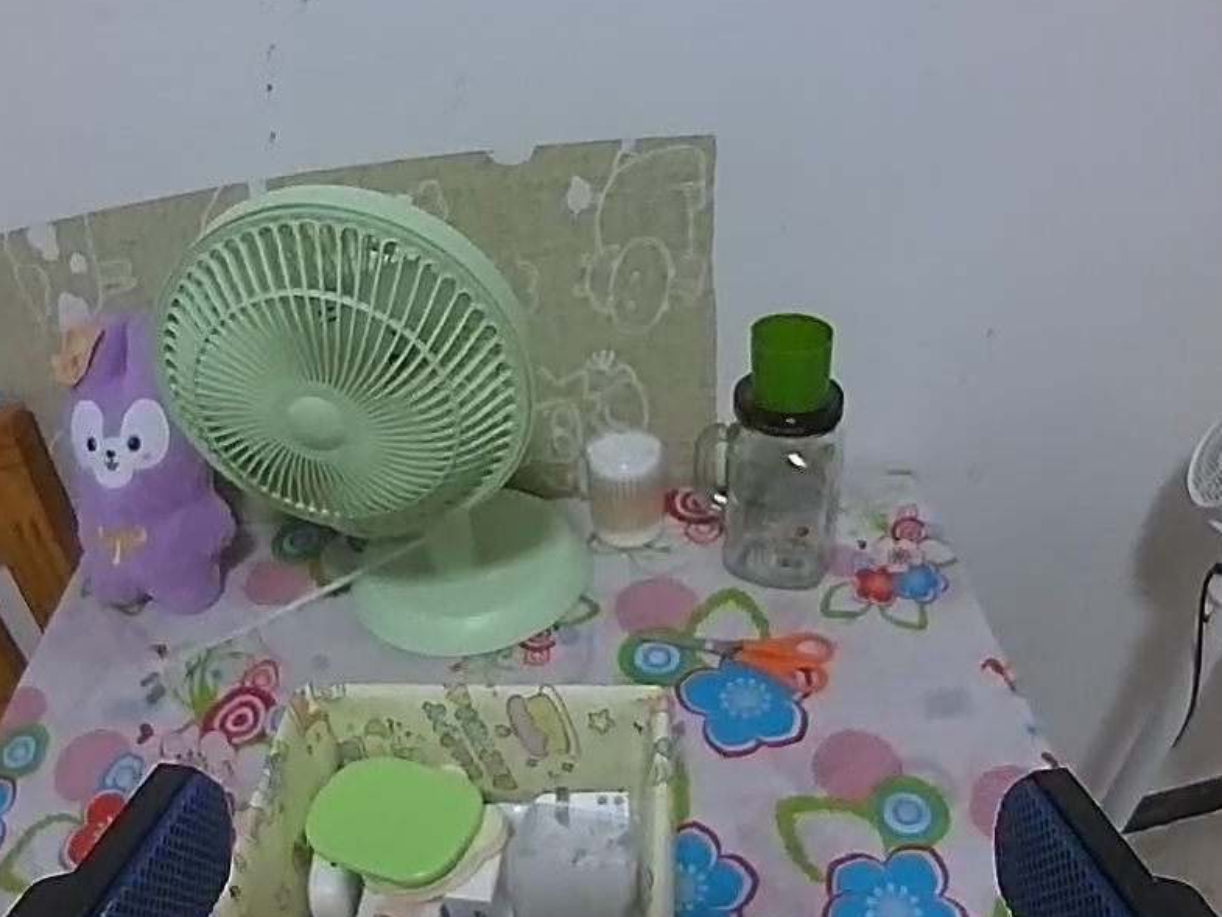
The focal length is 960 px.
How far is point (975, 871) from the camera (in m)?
0.474
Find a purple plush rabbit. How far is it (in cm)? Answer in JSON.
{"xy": [137, 470], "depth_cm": 63.6}
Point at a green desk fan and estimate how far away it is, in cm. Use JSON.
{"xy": [371, 400], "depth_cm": 47.3}
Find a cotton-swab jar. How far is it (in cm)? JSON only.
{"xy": [628, 489], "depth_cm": 69.1}
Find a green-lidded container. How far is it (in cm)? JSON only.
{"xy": [394, 816], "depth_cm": 46.1}
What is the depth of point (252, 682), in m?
0.626
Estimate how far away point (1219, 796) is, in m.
1.229
